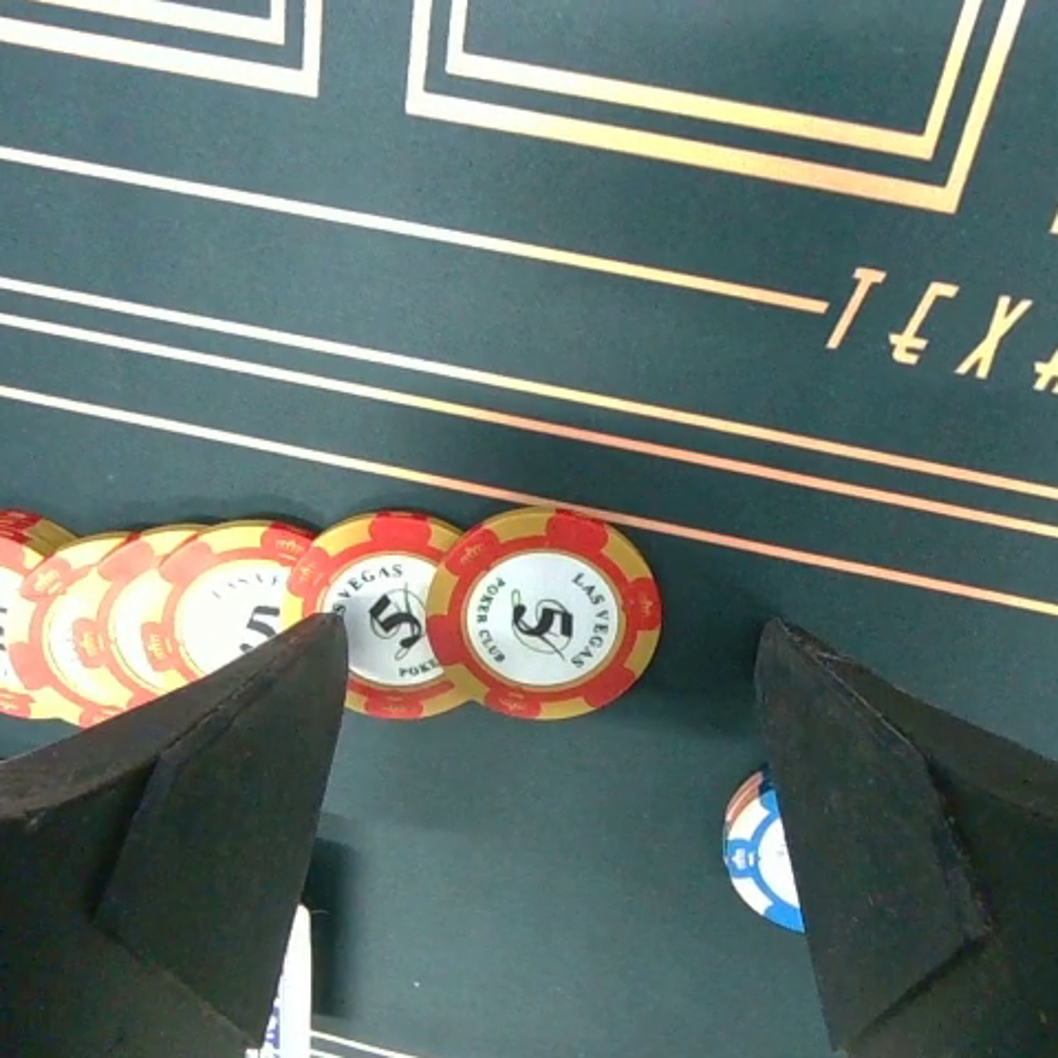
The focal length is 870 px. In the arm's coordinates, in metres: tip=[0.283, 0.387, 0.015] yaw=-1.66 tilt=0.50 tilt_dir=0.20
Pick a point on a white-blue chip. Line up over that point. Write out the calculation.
White-blue chip: at (757, 849)
Going straight down, the gripper lands at: (551, 635)
Offset right in the image ≈ 0.039 m
Offset up in the image ≈ -0.042 m
Image right, in the arm's axes = (cos(yaw), sin(yaw)) = (cos(-1.66), sin(-1.66)) = (-0.089, -0.996)
Image up, in the arm's axes = (-sin(yaw), cos(yaw)) = (0.996, -0.089)
Move = offset right * image right + offset up * image up = 0.039 * (-0.089, -0.996) + (-0.042) * (0.996, -0.089) = (-0.045, -0.035) m
Goal = tip + move = (0.283, 0.387) + (-0.045, -0.035) = (0.238, 0.352) m
Length of the move = sqrt((-0.045)^2 + (-0.035)^2) = 0.057 m
Lined up before the move (within 0.02 m)? 0.057 >= 0.02, so no
